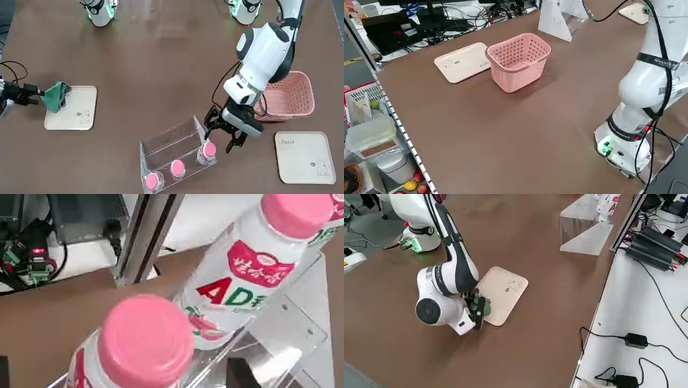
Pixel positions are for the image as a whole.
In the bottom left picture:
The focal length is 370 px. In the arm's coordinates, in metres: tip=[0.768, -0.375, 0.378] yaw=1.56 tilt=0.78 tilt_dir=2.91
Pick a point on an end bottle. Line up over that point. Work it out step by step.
End bottle: at (129, 380)
Spot straight below the gripper: (119, 363)
Offset right in the image: about 0.004 m
Offset up in the image: about -0.008 m
Image right, in the arm's axes = (cos(yaw), sin(yaw)) = (cos(1.56), sin(1.56)) = (0.011, 1.000)
Image up, in the arm's axes = (-sin(yaw), cos(yaw)) = (-1.000, 0.011)
Move = offset right * image right + offset up * image up = 0.004 * (0.011, 1.000) + (-0.008) * (-1.000, 0.011) = (0.008, 0.004) m
Target = tip + move = (0.768, -0.375) + (0.008, 0.004) = (0.776, -0.371) m
Length of the move = sqrt(0.008^2 + 0.004^2) = 0.009 m
Lined up before moving (within 0.02 m)? 0.009 < 0.02, so yes
